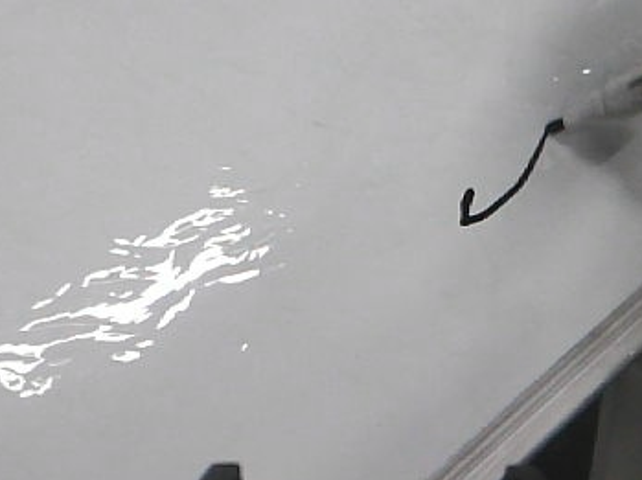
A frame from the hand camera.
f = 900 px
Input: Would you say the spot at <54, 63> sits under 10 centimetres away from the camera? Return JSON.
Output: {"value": false}
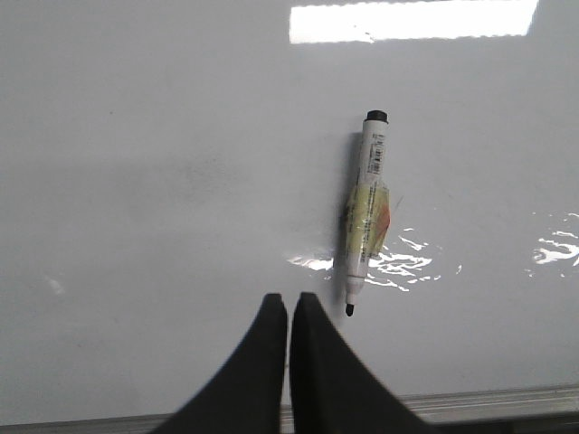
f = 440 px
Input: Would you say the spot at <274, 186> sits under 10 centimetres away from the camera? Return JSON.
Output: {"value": false}
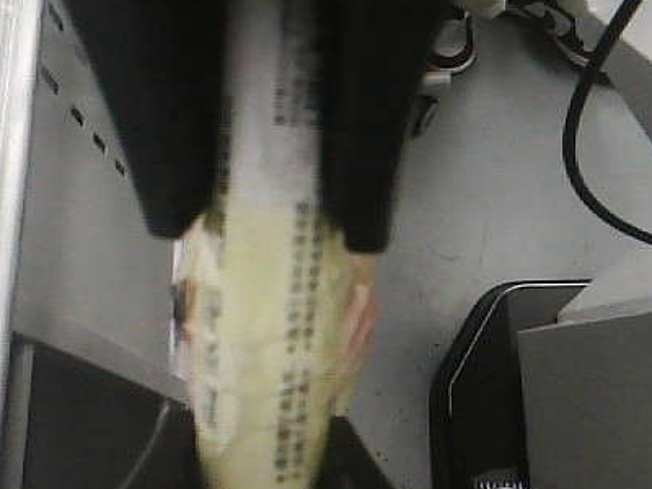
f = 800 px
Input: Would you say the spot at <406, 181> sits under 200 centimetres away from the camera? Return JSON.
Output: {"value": true}
